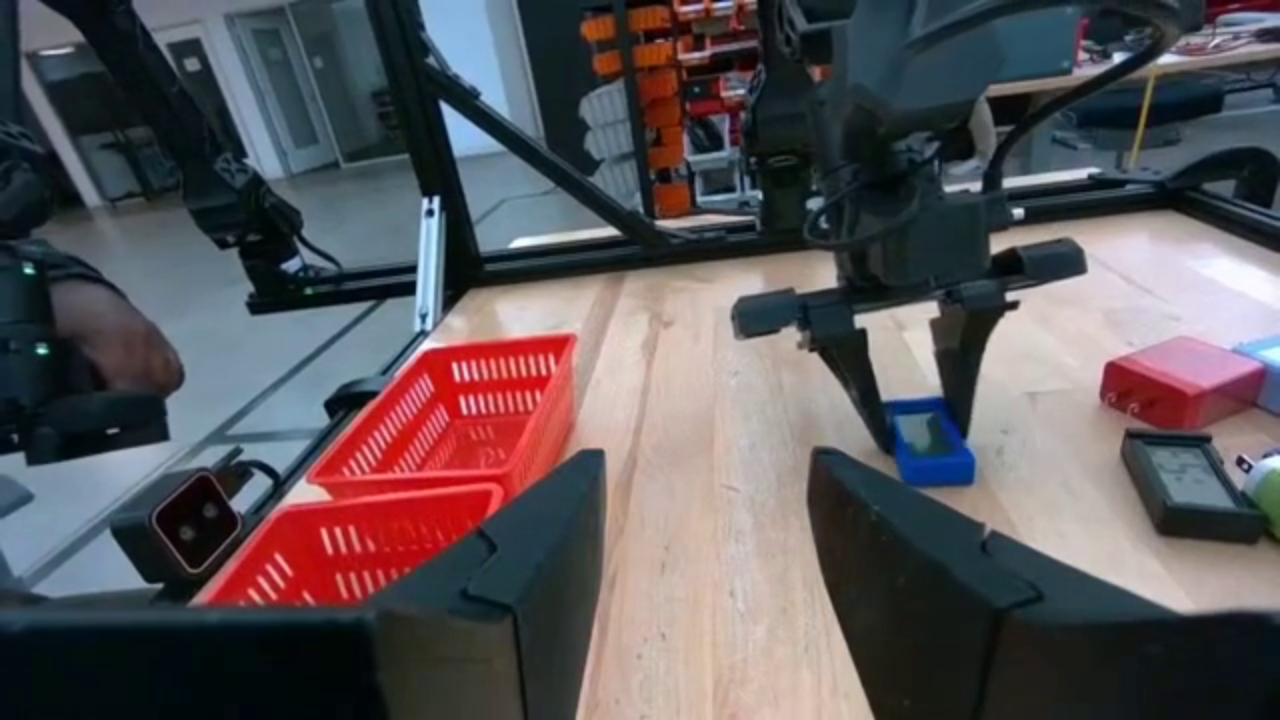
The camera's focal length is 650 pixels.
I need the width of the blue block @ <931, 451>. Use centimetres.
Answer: 3.6 centimetres
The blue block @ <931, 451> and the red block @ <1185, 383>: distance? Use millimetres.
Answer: 133 millimetres
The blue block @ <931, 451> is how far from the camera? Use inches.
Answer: 13.2 inches
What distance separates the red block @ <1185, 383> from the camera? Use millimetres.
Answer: 329 millimetres
